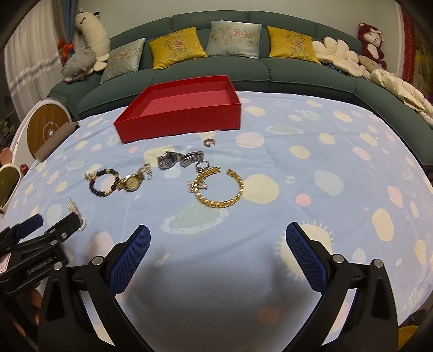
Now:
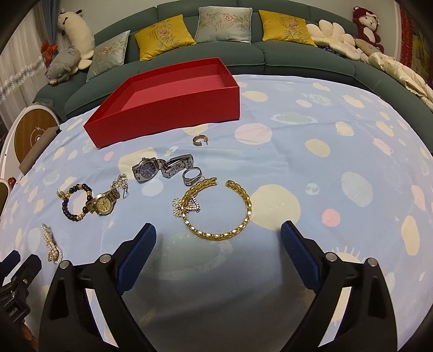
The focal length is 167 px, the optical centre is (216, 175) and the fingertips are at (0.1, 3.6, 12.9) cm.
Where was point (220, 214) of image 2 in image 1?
[221, 191]
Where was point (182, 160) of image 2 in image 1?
[195, 155]
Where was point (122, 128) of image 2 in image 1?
[146, 129]
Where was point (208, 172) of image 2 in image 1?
[214, 164]
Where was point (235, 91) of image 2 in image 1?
[238, 107]
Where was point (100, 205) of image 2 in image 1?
[129, 182]
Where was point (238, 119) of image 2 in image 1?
[239, 129]
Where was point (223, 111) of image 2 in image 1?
[227, 122]
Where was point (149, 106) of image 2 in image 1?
[169, 114]
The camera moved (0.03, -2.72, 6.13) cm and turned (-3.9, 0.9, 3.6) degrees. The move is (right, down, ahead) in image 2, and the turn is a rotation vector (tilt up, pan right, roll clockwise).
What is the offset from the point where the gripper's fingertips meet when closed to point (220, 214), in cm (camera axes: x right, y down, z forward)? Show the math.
In image 1: (221, 191)
Lens distortion: small
Without the rotation = (221, 191) rotated by (3.9, -0.9, -3.6) degrees = (219, 179)
Disparity in y = 179 - 214 = -35 px
Pixels from centre = 179 - 175 = 4 px
Depth = (focal length * move down - pixels from centre * move ahead) / disparity = (167 * (-2.72) - 4 * 6.13) / (-35) = (-454.24 - 24.52) / (-35) = -478.76 / (-35) = 13.7 cm
Right of the camera = (x - centre x) * depth / focal length = (220 - 216) * 13.7 / 167 = 0.3 cm
Down from the camera = (y - centre y) * depth / focal length = (214 - 175) * 13.7 / 167 = 3.2 cm
Offset = (right, down, depth) - fingertips = (0.3, 3.2, 13.7) - (0.1, 3.6, 12.9) = (0.2, -0.4, 0.8) cm
Between the fingers? maybe
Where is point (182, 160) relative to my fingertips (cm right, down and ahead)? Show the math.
In image 1: (195, 155)
Lens distortion: small
Without the rotation = (195, 155) rotated by (3.9, -0.9, -3.6) degrees = (191, 145)
Disparity in y = 145 - 160 = -15 px
Pixels from centre = 145 - 175 = -30 px
Depth = (focal length * move down - pixels from centre * move ahead) / disparity = (167 * (-2.72) - (-30) * 6.13) / (-15) = (-454.24 - (-183.9)) / (-15) = -270.34 / (-15) = 18.0 cm
Right of the camera = (x - centre x) * depth / focal length = (182 - 216) * 18.0 / 167 = -3.7 cm
Down from the camera = (y - centre y) * depth / focal length = (160 - 175) * 18.0 / 167 = -1.6 cm
Offset = (right, down, depth) - fingertips = (-3.7, -1.6, 18.0) - (0.1, 3.6, 12.9) = (-3.8, -5.2, 5.1) cm
Between the fingers? no
